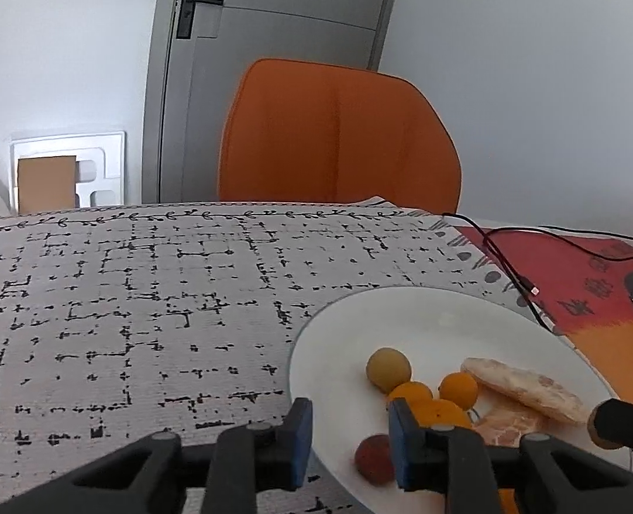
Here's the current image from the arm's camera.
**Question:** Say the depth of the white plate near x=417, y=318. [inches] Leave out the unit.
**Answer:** 11

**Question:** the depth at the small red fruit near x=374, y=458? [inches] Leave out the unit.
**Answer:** 7

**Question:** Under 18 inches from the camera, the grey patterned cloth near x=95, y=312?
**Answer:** yes

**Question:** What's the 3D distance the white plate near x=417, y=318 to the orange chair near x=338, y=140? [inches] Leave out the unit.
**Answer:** 22

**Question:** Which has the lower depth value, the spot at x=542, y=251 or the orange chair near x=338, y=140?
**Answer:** spot at x=542, y=251

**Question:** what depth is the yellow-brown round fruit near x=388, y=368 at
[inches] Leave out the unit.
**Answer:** 10

